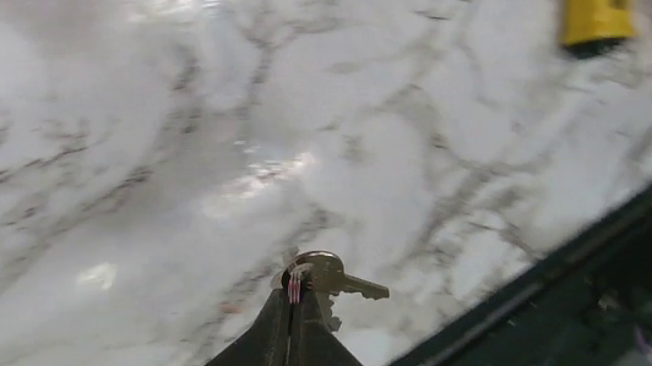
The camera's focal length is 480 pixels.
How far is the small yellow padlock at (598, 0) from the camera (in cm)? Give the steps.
Real size ≈ 4.3 cm
Opposite edges: (566, 0), (631, 0)
Size in pixels = 631 − 566 = 65 px
Distance from the camera = focal length × real size / size in pixels = 480 × 4.3 / 65 = 31.8 cm
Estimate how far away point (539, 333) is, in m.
0.389
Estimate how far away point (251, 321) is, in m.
0.254
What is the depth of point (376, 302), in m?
0.294
